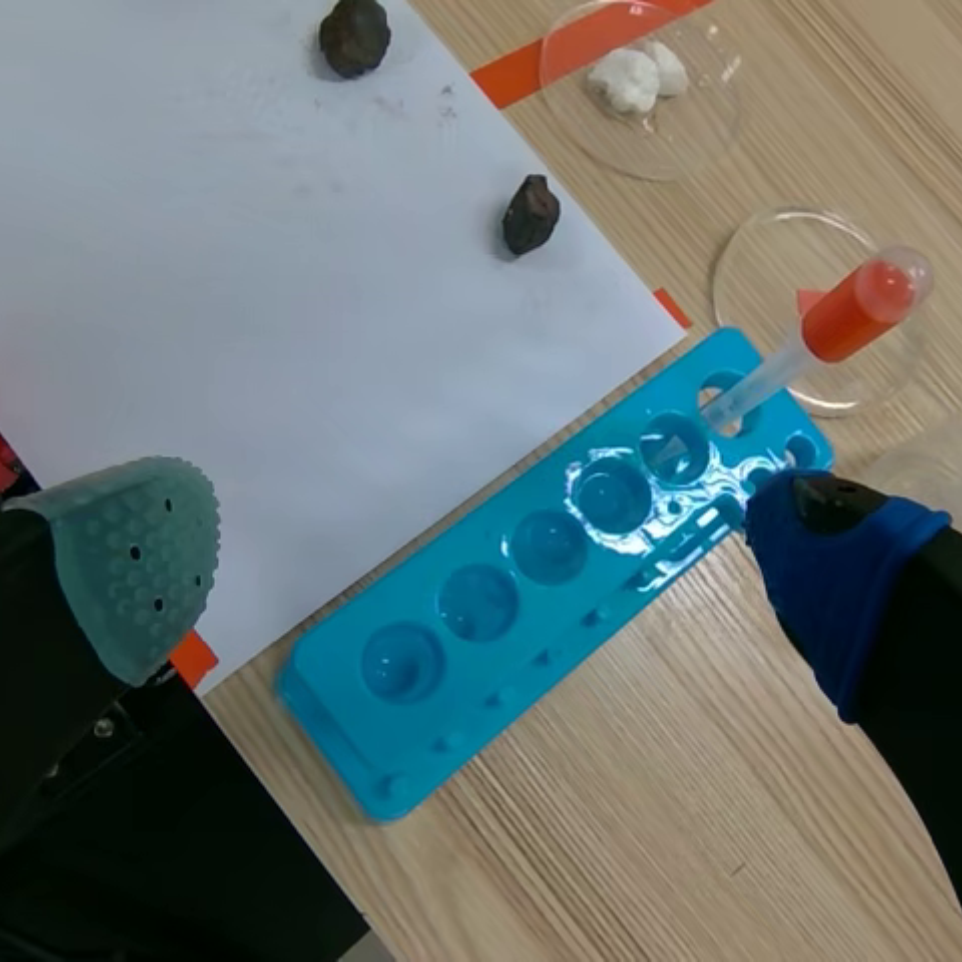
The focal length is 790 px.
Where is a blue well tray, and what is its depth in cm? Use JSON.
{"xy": [528, 644], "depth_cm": 18.9}
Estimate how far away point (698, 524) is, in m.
0.210
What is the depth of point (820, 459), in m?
0.220
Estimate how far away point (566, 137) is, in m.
0.317
